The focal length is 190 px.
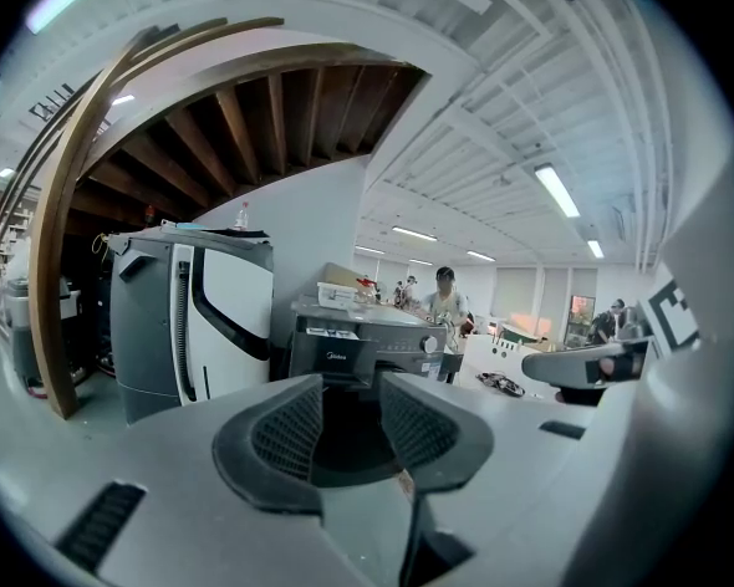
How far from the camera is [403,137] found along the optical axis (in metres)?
1.374

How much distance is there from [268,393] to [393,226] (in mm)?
4174

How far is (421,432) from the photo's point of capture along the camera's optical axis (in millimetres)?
83

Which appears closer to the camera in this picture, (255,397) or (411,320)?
(255,397)

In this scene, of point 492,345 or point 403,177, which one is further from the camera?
point 492,345

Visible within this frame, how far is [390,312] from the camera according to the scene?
915 mm

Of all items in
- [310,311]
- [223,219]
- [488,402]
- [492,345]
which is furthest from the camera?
[492,345]

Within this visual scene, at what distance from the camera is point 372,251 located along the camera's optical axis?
5342mm

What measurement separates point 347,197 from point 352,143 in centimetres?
55.6

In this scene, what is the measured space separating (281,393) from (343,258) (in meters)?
1.946

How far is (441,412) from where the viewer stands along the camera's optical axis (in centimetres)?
7.4

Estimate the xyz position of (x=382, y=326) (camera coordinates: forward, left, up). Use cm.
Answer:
(61.0, -5.1, -10.9)

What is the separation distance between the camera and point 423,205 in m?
2.989

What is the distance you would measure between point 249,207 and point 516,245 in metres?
5.410

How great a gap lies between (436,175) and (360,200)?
1.172 m

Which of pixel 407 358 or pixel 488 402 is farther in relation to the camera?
pixel 407 358

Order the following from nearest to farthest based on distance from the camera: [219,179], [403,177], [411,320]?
[411,320] < [219,179] < [403,177]

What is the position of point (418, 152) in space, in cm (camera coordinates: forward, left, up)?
(179.9, -60.8, 160.0)

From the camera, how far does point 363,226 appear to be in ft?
14.301

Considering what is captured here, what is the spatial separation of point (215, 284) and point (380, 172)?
214.9 cm

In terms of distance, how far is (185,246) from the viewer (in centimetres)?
44.1

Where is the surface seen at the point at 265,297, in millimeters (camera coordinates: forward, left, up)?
(681, 400, -19)

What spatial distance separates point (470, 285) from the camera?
19.212 feet
